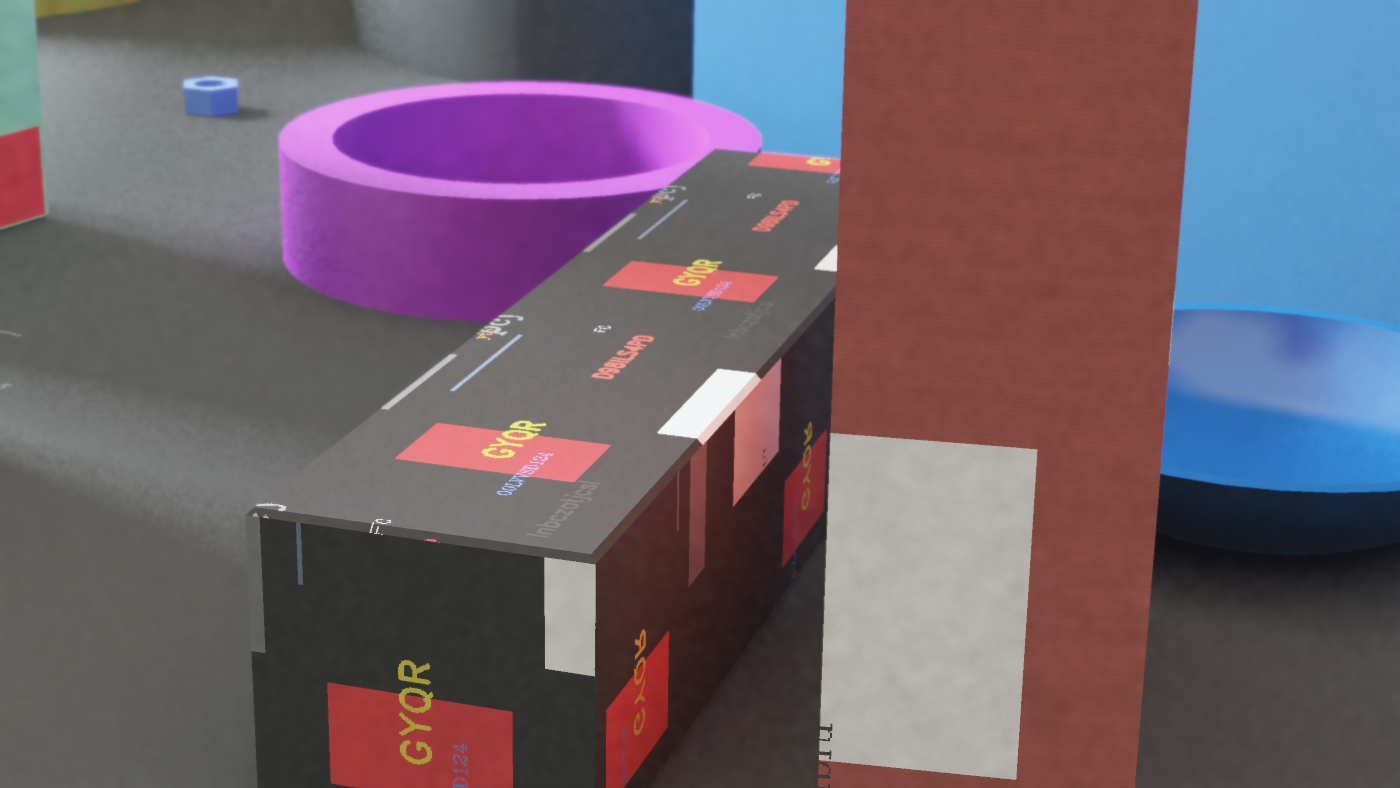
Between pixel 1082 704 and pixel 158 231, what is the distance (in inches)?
12.39

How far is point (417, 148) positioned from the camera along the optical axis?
555 mm

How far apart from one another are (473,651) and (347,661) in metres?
0.016

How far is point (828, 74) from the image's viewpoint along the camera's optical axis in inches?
21.30

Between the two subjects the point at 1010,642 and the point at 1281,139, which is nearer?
the point at 1010,642

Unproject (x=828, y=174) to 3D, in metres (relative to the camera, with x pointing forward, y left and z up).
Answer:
(0.442, -0.022, 0.037)

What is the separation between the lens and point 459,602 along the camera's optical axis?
0.291 meters

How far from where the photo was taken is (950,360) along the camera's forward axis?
26.4 centimetres

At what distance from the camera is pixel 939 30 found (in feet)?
0.832

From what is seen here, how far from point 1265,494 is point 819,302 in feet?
0.224

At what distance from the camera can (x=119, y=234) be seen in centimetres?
53.8

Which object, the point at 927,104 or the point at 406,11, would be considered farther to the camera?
the point at 406,11

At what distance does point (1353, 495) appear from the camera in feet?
1.182

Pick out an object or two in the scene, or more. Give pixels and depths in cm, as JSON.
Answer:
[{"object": "box", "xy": [563, 509], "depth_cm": 29.7}]

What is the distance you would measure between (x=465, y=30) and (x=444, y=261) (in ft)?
0.658

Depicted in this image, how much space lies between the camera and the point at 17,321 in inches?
19.01

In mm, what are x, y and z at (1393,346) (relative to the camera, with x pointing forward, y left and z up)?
(428, -114, 8)

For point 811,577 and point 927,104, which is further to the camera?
point 811,577
